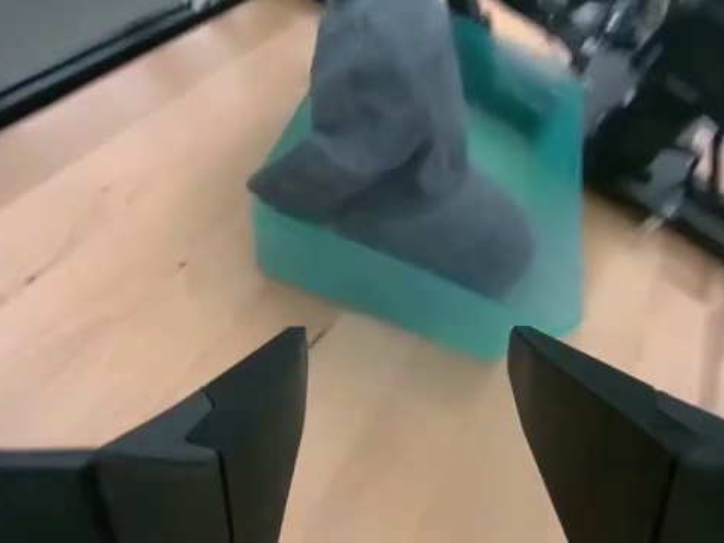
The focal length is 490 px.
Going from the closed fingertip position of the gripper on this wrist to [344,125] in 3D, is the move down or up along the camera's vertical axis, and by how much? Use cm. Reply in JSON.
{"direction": "up", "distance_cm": 8.7}

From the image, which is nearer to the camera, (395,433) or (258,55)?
(395,433)

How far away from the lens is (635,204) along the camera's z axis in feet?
1.395

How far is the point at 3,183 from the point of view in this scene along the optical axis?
28.3 centimetres

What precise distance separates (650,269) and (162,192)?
387 mm

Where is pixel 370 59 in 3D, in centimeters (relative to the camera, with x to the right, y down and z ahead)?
(0.4, -10.2, 23.5)

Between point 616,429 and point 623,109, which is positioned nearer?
point 616,429

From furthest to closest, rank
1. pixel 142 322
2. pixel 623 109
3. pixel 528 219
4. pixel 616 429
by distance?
pixel 623 109
pixel 528 219
pixel 142 322
pixel 616 429

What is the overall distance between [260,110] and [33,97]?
15.0 cm

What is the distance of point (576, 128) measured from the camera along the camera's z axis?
37.8 centimetres

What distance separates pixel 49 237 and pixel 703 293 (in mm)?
489

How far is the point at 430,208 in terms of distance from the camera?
28.0 centimetres

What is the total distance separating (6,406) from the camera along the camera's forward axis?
230 mm

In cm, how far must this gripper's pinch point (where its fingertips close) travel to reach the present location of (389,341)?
19.5

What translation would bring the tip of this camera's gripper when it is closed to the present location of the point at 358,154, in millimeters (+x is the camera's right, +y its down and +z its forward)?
(-10, -73, 121)

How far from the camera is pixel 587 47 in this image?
1.730 ft

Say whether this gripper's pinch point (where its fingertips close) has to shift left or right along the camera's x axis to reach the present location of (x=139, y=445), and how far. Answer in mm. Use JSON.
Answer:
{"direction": "left", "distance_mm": 35}

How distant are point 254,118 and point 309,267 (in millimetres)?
157

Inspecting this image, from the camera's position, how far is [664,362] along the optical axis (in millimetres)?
365

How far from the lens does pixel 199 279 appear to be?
29.3 cm

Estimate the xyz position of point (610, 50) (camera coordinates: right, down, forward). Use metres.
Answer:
(0.237, -0.211, 0.467)

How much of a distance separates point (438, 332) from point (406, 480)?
0.086 meters

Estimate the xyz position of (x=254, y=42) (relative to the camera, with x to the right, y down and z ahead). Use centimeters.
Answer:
(-9.3, -19.6, 41.4)

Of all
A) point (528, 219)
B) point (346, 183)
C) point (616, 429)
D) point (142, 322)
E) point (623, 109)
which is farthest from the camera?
point (623, 109)

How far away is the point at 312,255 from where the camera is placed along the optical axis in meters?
0.268

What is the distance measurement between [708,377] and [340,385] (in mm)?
289
